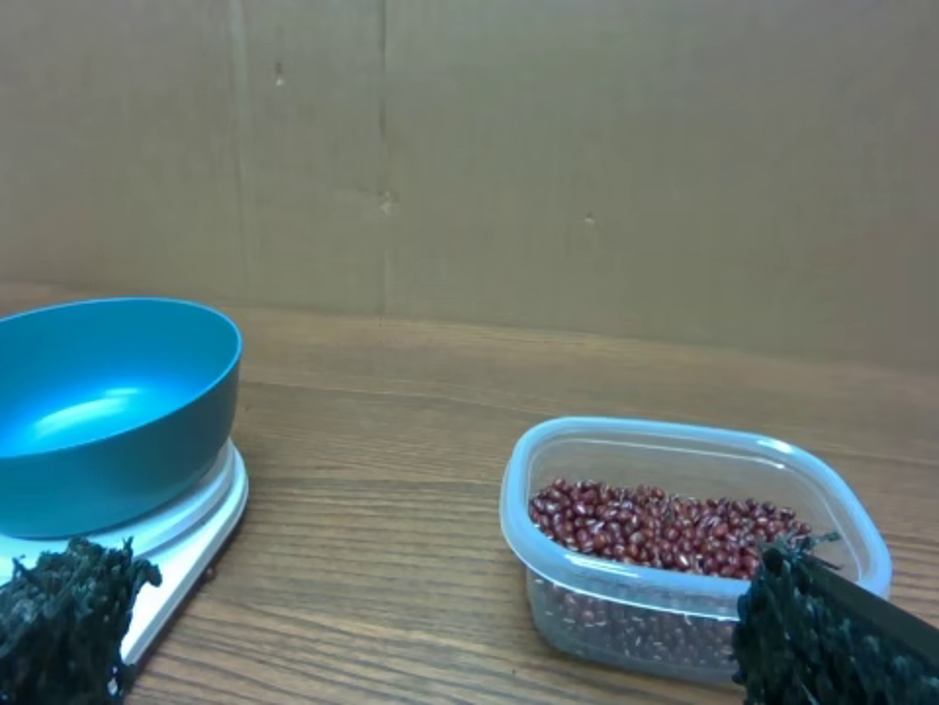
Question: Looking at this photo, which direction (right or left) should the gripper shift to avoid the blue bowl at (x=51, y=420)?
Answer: right

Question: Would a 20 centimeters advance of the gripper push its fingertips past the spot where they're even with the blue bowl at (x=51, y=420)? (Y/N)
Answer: N

